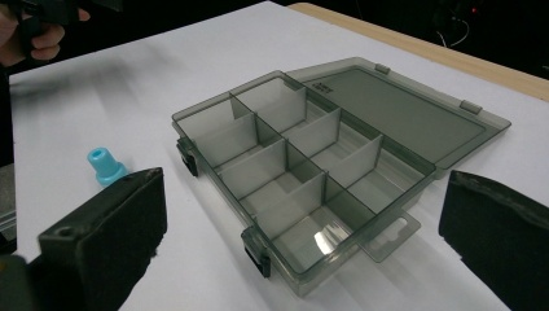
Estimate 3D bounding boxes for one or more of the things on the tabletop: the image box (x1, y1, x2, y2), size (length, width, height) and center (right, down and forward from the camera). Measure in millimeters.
1. gray transparent compartment box: [172, 58, 510, 297], [278, 213, 41], [67, -25, 269] mm

